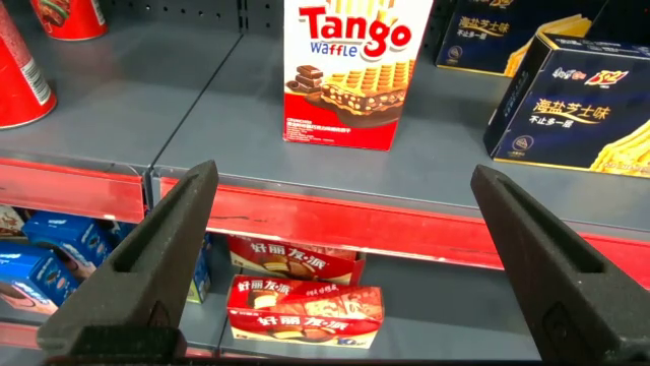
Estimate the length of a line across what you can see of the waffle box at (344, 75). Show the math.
Physical span: about 9.6 cm
Endpoints: (284, 75), (412, 75)
Span in the image = 412 - 284 = 128 px
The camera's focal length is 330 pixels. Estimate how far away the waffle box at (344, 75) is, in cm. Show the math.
Distance = focal length * physical span / span in the image = 330 * 9.6 / 128 = 24.8 cm
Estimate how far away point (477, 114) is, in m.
0.360
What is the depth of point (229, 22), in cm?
44.6
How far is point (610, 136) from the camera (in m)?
0.278
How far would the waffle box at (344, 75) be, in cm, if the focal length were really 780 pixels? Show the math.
Distance = focal length * physical span / span in the image = 780 * 9.6 / 128 = 58.5 cm
